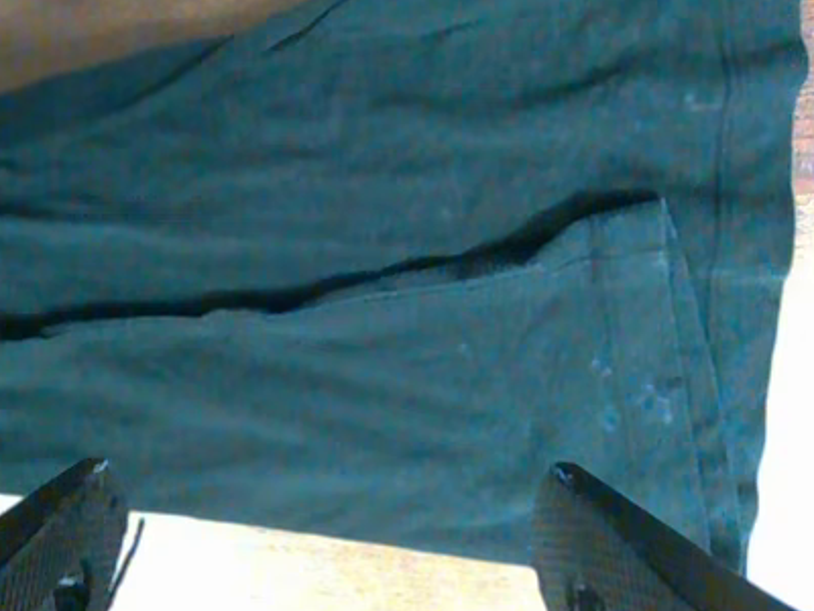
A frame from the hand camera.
Q1. Sideways distance, fingertips to the black cloth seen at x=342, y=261?
A1. 0.6 centimetres right.

Q2. How far forward along the gripper's axis does the black cloth sit relative to the gripper's fingertips?
A2. 18.8 centimetres.

